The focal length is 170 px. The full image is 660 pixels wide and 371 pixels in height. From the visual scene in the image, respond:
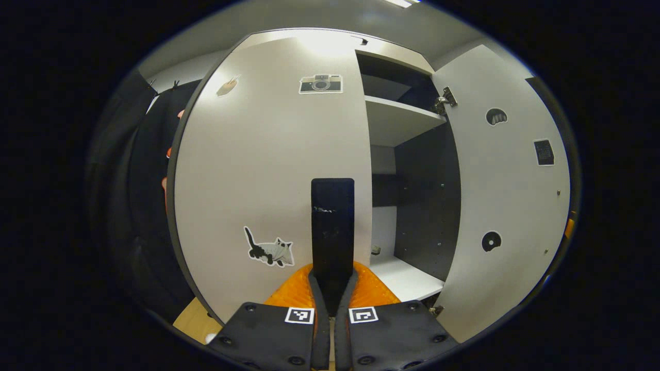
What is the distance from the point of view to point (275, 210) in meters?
0.153

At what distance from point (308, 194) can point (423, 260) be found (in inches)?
17.02

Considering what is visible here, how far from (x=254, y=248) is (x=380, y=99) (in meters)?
0.354

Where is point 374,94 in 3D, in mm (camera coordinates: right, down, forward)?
(149, -349, 444)

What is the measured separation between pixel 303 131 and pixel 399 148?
45.1 cm

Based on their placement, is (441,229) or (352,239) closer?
(352,239)

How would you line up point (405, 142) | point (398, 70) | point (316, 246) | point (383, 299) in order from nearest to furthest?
point (383, 299) < point (316, 246) < point (398, 70) < point (405, 142)

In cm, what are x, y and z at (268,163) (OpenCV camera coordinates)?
(-6.0, -2.7, 15.4)

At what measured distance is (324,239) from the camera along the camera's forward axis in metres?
0.114

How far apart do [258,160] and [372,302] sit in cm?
16.4

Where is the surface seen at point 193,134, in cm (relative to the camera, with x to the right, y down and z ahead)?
(-16.6, -7.4, 13.9)

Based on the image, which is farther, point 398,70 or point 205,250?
point 398,70

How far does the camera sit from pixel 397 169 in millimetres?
532

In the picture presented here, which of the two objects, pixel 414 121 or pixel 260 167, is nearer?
pixel 260 167

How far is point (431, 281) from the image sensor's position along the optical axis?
301 mm

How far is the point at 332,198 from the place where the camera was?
0.116m

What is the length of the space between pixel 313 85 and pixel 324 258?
21.2 centimetres

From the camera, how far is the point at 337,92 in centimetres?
17.0

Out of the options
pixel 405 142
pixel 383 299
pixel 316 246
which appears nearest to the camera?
pixel 383 299

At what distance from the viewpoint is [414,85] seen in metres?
0.362

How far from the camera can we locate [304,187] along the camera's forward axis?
0.158m

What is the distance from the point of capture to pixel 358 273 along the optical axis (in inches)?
4.39

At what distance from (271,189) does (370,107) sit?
0.276 meters
